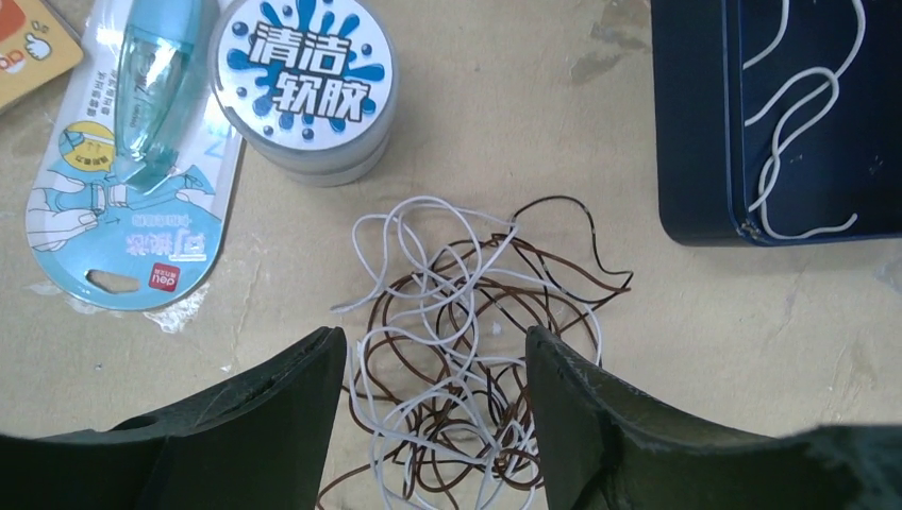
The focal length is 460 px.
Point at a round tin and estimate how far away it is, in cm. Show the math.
Position in the image: (302, 52)
Endpoints: (215, 93), (397, 93)
Size in pixels = 397 - 215 = 182 px
Physical size ≈ 6.1 cm
Depth = focal length · physical size / size in pixels = 460 · 6.1 / 182 = 15.4 cm
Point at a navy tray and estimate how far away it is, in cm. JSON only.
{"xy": [840, 174], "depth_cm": 28.2}
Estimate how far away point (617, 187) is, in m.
0.256
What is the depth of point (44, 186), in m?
0.200
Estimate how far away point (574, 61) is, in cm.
24.9
